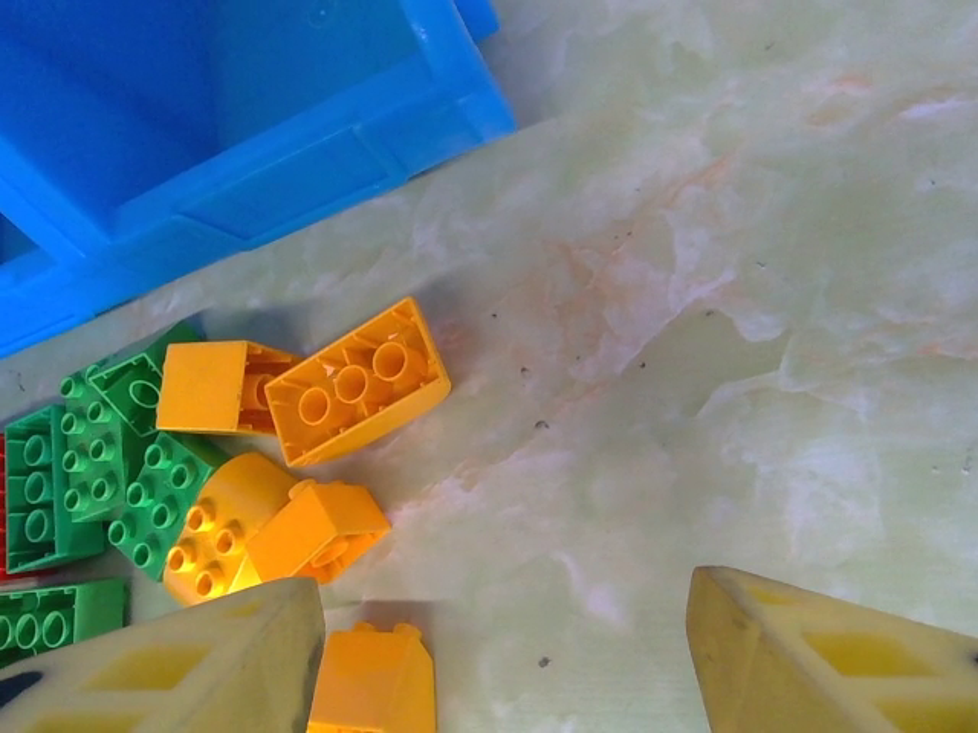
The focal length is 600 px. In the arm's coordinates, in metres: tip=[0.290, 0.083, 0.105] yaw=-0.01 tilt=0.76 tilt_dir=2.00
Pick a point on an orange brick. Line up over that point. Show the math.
Orange brick: at (375, 678)
Spot straight below the gripper: (624, 557)
Gap right in the image ≈ -0.071 m
Gap up in the image ≈ -0.033 m
Image right, in the arm's axes = (cos(yaw), sin(yaw)) = (cos(-0.01), sin(-0.01)) = (1.000, -0.010)
Image up, in the arm's axes = (-sin(yaw), cos(yaw)) = (0.010, 1.000)
Move = gap right * image right + gap up * image up = -0.071 * (1.000, -0.010) + (-0.033) * (0.010, 1.000) = (-0.071, -0.032) m
New position = tip + move = (0.290, 0.083) + (-0.071, -0.032) = (0.219, 0.051) m
Length of the move = sqrt((-0.071)^2 + (-0.032)^2) = 0.078 m
Lined up already (within 0.02 m)? 0.078 >= 0.02, so no
